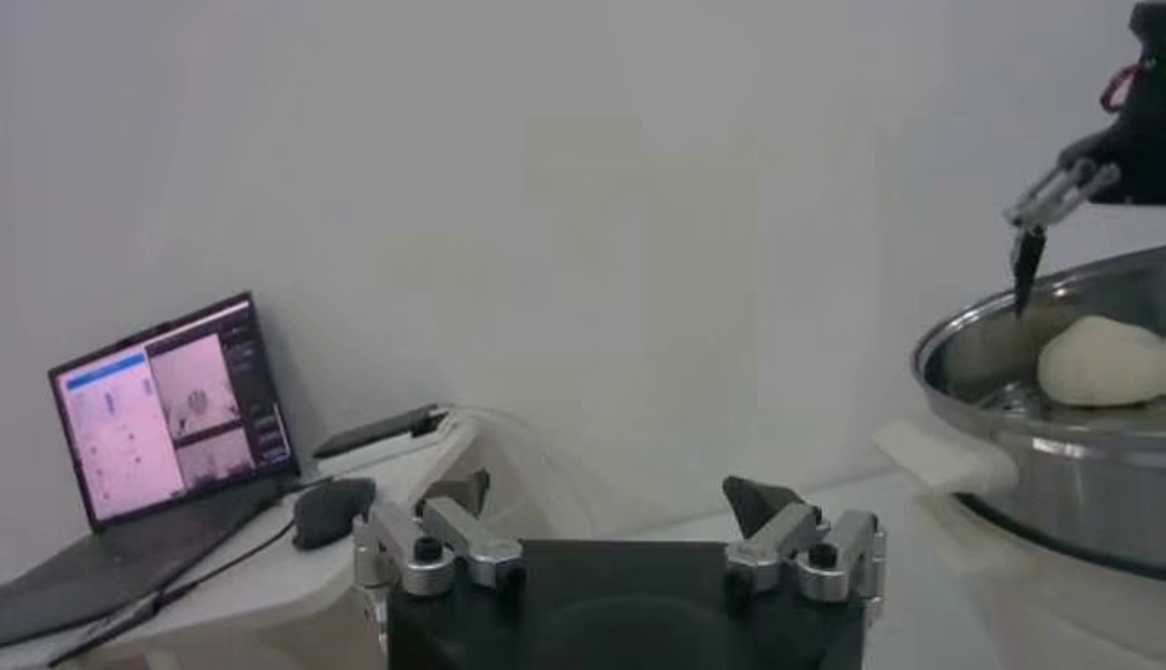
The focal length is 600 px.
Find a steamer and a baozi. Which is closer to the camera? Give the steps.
Steamer: at (1057, 456), depth ≈ 28.1 cm
Baozi: at (1101, 359), depth ≈ 39.8 cm
Depths: 28.1 < 39.8
Closer: steamer
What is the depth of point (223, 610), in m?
0.446
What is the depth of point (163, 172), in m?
0.772
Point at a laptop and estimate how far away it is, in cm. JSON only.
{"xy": [166, 410], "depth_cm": 79.6}
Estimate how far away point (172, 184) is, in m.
0.774
